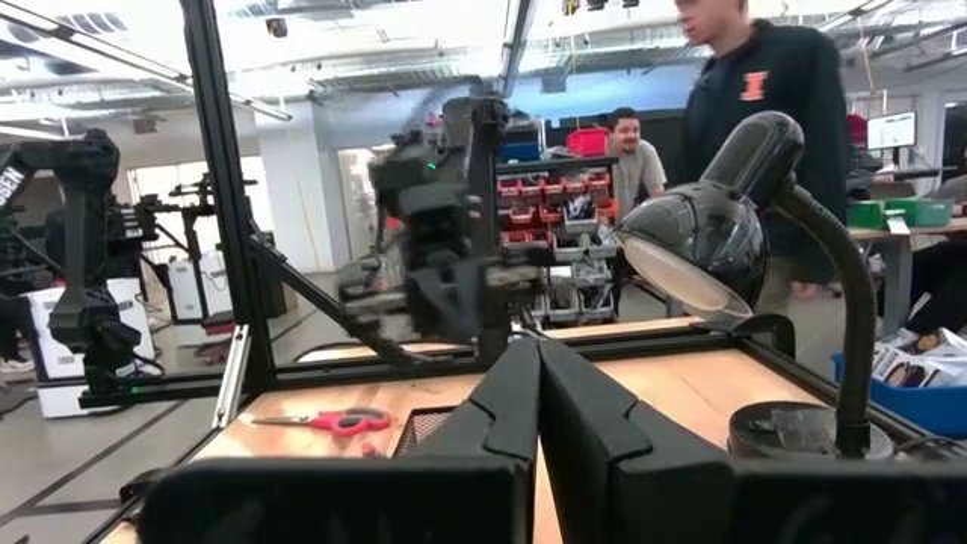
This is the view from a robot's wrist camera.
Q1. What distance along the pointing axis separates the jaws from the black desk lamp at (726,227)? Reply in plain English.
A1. 27 centimeters from the fingertips.

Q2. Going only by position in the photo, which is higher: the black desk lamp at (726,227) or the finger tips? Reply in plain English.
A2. The black desk lamp at (726,227) is higher in the photo.

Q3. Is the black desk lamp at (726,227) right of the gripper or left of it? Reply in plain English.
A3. Easy: right.

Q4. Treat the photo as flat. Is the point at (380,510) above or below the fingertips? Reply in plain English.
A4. The point at (380,510) appears below the fingertips in the photo.

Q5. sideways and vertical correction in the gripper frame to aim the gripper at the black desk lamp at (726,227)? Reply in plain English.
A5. You'd move 17 centimeters right and 4 centimeters down.

